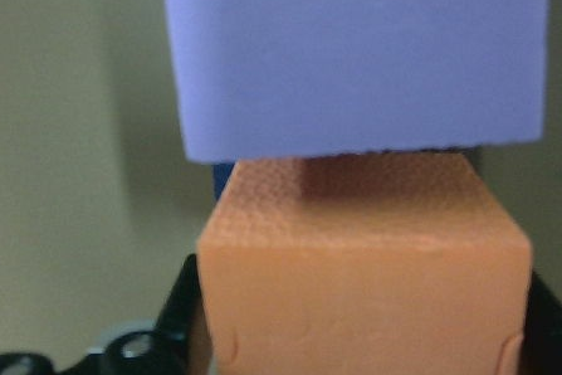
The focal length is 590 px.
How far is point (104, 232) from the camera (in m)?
0.170
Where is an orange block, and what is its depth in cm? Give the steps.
Location: (365, 311)
Opposite edges: (203, 295), (526, 295)
Span in the image = 526 - 203 = 323 px
Physical span ≈ 5.8 cm
Depth = focal length × physical span / span in the image = 590 × 5.8 / 323 = 10.6 cm
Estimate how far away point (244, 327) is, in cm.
10.9
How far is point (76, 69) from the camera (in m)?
0.158
